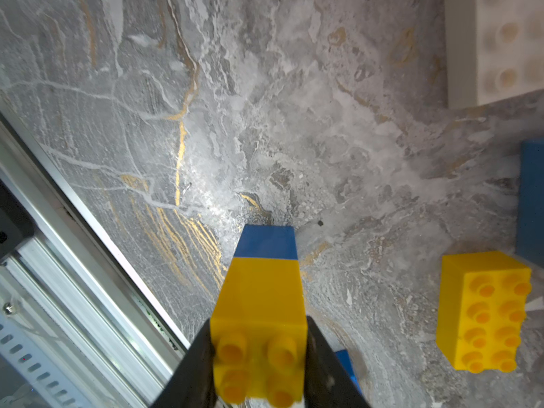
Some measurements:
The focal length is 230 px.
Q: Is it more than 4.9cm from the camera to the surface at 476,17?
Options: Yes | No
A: Yes
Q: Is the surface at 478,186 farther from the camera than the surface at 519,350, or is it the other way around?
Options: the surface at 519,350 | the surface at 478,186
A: the surface at 519,350
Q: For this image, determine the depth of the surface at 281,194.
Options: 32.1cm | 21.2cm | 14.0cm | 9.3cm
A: 14.0cm
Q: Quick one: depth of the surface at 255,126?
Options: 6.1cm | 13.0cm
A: 13.0cm
